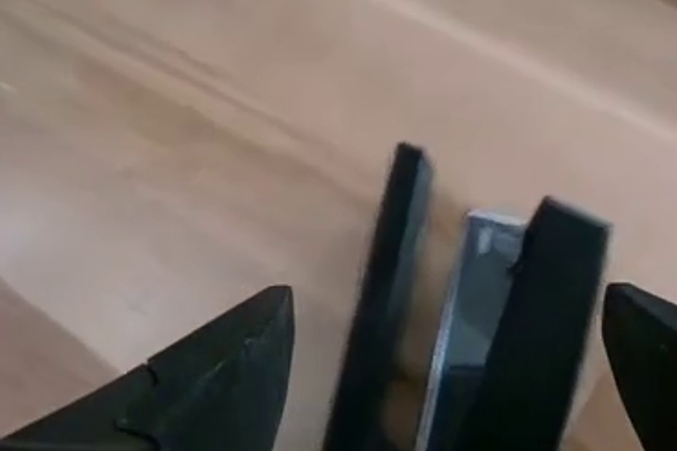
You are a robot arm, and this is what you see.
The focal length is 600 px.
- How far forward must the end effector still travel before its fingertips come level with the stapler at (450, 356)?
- around 16 millimetres
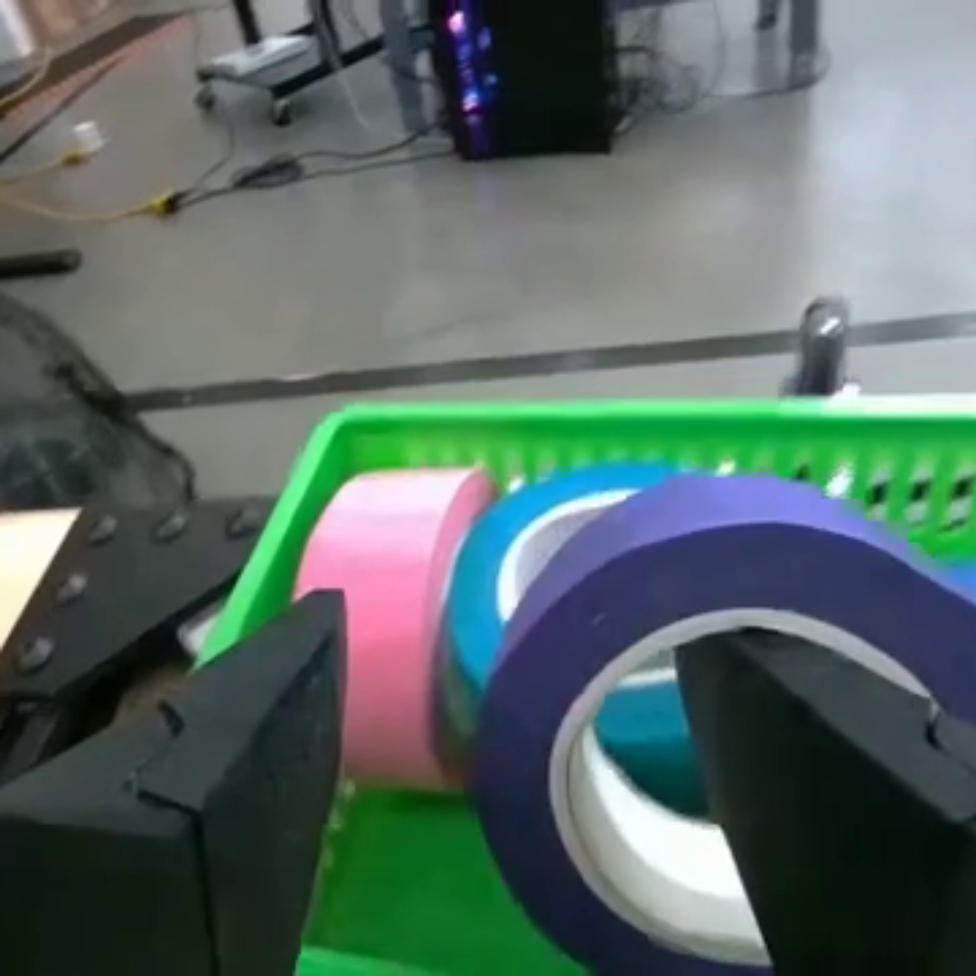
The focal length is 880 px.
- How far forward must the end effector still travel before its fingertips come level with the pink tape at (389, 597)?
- around 33 millimetres
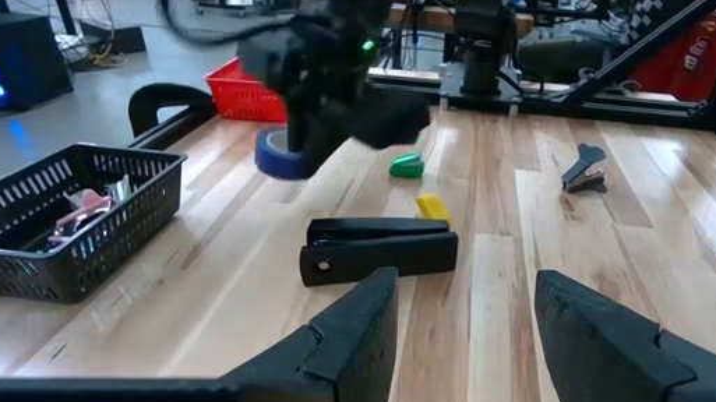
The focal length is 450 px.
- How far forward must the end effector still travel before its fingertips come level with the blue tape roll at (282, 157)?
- around 302 millimetres
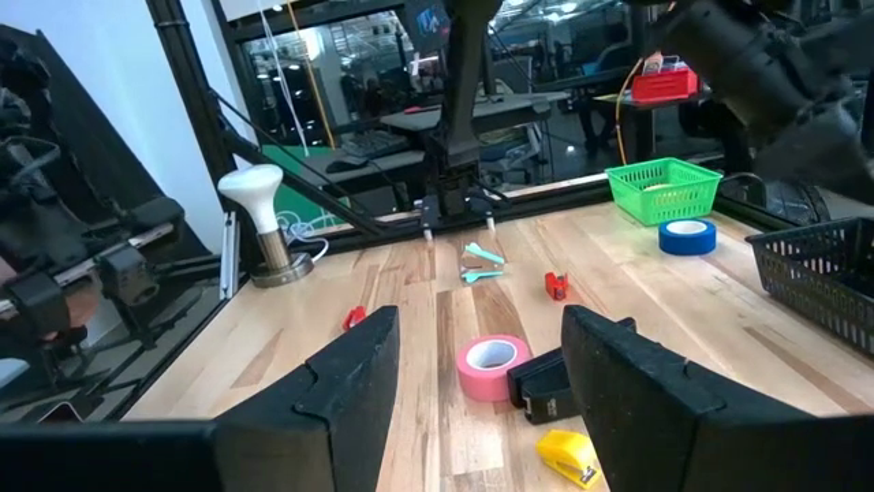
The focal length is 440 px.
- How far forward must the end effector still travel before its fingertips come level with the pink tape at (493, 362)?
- around 213 millimetres
